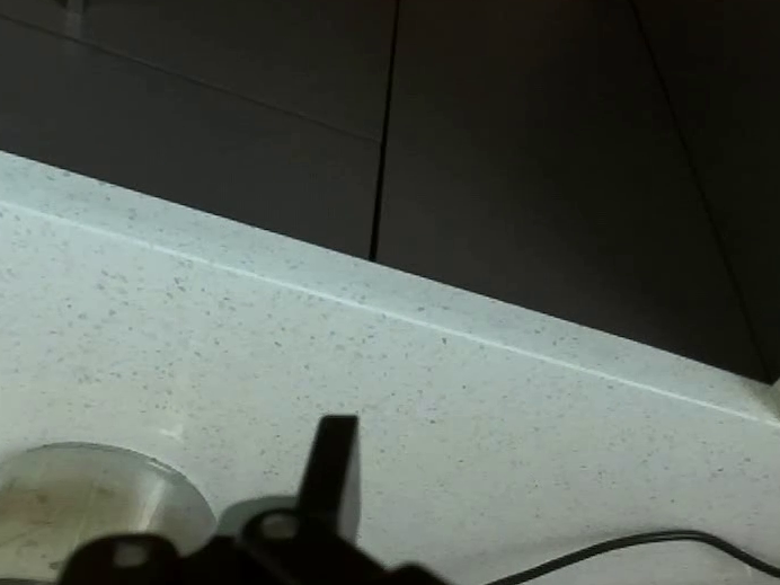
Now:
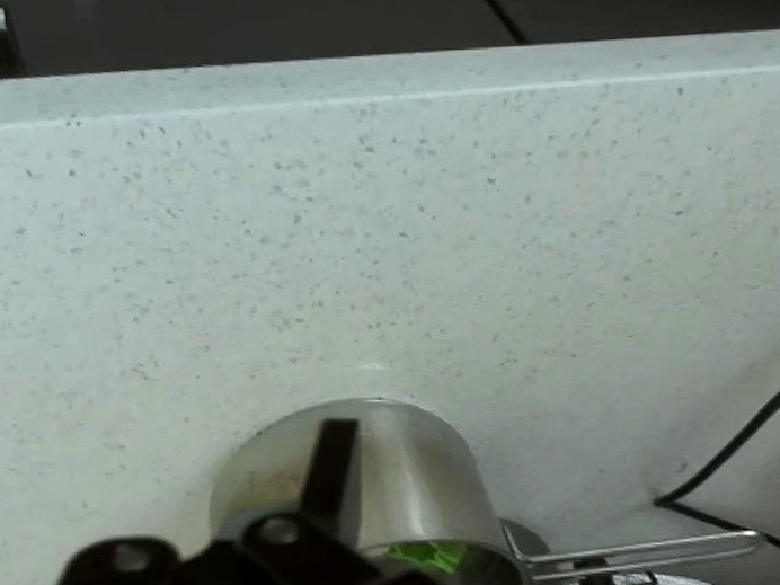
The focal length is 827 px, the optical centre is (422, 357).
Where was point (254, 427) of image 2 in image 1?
[42, 440]
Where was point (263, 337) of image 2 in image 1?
[65, 381]
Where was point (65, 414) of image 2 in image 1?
out of view
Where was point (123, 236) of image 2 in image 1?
out of view
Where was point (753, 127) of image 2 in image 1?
[502, 386]
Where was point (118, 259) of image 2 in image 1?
out of view
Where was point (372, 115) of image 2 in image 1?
[188, 268]
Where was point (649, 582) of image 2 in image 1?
out of view
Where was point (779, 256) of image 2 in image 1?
[515, 482]
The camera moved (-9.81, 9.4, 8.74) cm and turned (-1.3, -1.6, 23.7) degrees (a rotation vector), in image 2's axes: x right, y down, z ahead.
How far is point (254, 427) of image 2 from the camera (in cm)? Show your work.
Match in image 1: (42, 440)
Lens distortion: small
Corrected for the turn = (42, 440) rotated by (1.3, 1.6, -23.7) degrees = (131, 559)
Disparity in y = 559 - 427 = 132 px
Pixels from centre = 559 - 357 = 202 px
Depth = (focal length * move down - pixels from centre * move ahead) / disparity = (827 * 9.4 - 202 * 8.74) / 132 = (7773.8 - 1765.48) / 132 = 6008.32 / 132 = 45.5 cm
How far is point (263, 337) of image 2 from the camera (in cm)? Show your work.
Match in image 1: (65, 381)
Lens distortion: small
Corrected for the turn = (65, 381) rotated by (1.3, 1.6, -23.7) degrees = (127, 497)
Disparity in y = 497 - 337 = 160 px
Pixels from centre = 497 - 357 = 140 px
Depth = (focal length * move down - pixels from centre * move ahead) / disparity = (827 * 9.4 - 140 * 8.74) / 160 = (7773.8 - 1223.6) / 160 = 6550.2 / 160 = 40.9 cm
